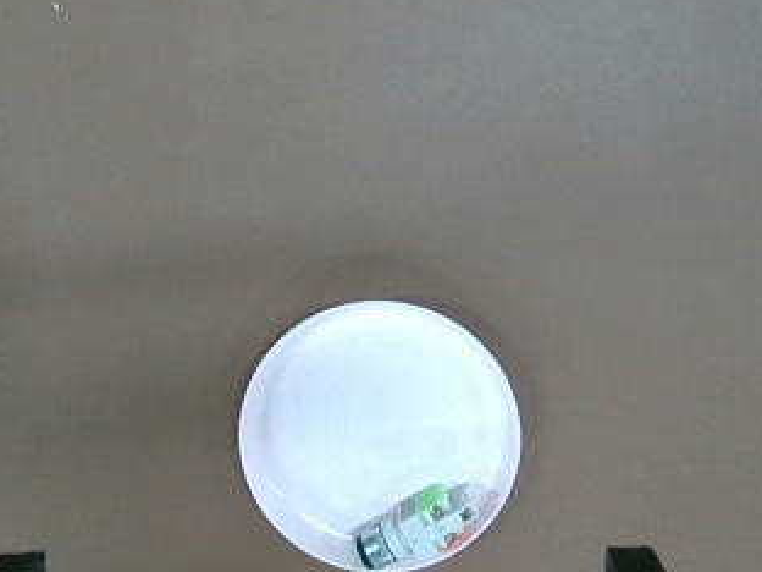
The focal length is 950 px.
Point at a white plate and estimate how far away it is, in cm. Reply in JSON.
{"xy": [379, 402], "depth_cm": 62.5}
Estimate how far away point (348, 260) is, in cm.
62.0
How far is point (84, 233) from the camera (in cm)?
62.4
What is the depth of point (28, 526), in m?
0.649
